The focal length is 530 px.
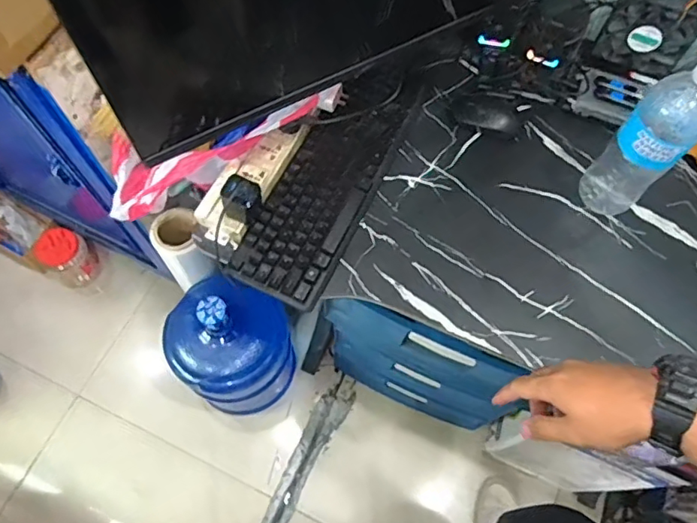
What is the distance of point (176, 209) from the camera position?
3.591 ft

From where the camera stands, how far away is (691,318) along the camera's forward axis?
71.0 cm

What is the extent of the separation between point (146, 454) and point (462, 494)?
31.81 inches

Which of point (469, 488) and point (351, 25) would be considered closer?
point (351, 25)

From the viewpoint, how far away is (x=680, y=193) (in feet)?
2.575

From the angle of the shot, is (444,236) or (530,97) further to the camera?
(530,97)

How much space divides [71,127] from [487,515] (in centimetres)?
122.1

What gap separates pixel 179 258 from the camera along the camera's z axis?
111.7 cm

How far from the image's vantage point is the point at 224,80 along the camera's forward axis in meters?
0.776

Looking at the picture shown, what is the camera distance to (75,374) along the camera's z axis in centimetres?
143.0

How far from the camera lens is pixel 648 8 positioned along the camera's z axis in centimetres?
78.5

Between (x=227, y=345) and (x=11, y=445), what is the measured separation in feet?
2.417

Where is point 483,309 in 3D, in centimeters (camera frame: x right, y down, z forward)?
(18.0, 6.4, 71.0)

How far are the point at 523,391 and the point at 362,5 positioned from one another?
26.46 inches

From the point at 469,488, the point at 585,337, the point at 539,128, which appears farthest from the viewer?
the point at 469,488

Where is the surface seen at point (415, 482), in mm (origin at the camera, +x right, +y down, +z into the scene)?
(173, 567, 1369)

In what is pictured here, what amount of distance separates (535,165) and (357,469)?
92.2 centimetres

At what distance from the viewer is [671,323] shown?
0.705m

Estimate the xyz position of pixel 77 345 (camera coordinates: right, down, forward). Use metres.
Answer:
(-0.736, 0.227, 1.450)

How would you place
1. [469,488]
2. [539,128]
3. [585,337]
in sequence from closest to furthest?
[585,337] → [539,128] → [469,488]

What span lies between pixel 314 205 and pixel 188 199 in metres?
0.440

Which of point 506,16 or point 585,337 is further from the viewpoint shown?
point 506,16

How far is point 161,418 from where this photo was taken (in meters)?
1.399
